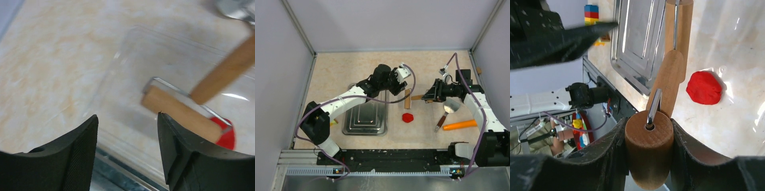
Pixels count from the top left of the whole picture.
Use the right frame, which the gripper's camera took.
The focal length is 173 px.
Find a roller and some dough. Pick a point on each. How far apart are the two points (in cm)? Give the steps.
Roller: pixel (679, 24), depth: about 18.7 cm
Dough: pixel (704, 87), depth: about 29.5 cm
Gap across the image: about 8.7 cm
Depth gap = 29.5 - 18.7 = 10.8 cm
Straight-line distance = sqrt(gap across the image^2 + depth gap^2) = sqrt(8.7^2 + 10.8^2) = 13.9 cm
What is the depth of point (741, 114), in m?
0.267
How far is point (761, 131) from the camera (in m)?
0.248
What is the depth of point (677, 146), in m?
0.092
